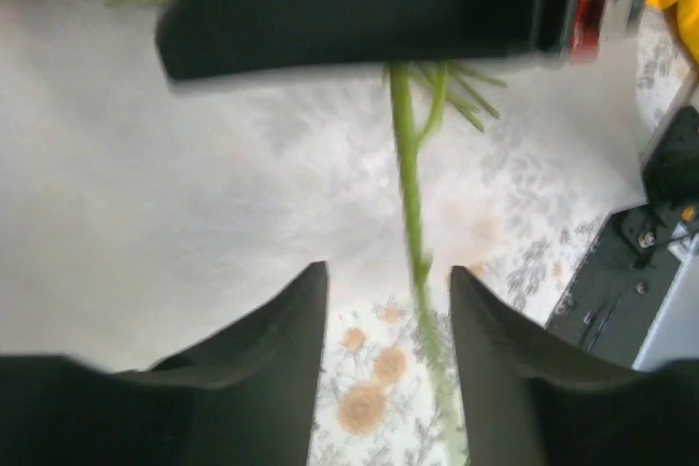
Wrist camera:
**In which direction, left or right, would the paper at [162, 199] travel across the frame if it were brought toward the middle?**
Right

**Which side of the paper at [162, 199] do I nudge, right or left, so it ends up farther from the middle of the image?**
Right

